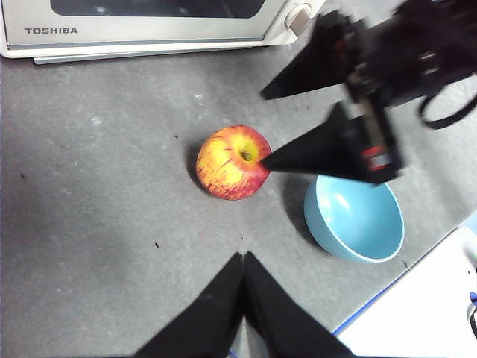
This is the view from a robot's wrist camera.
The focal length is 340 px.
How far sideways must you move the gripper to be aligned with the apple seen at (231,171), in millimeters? 13 mm to the left
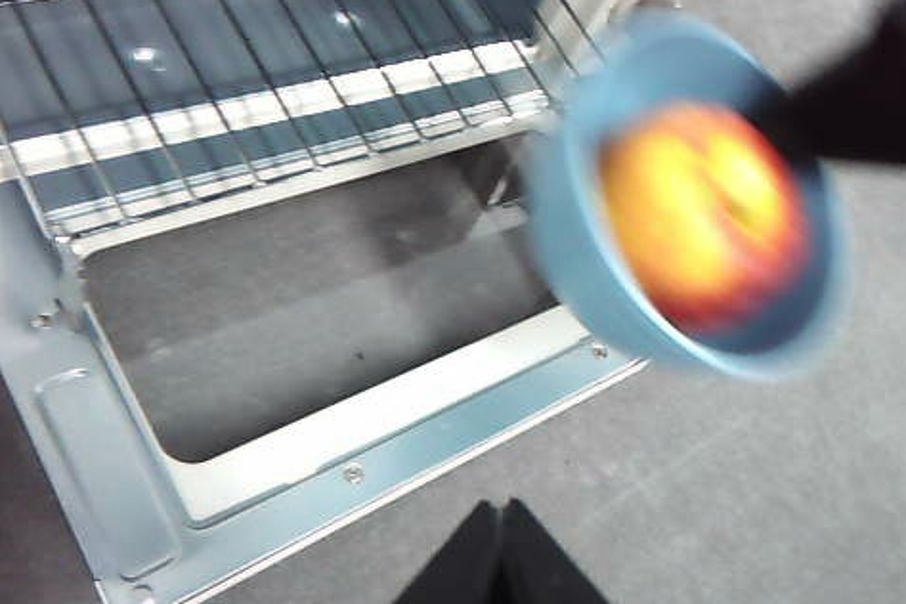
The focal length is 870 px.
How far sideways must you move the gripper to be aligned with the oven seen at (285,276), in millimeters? 97 mm to the left
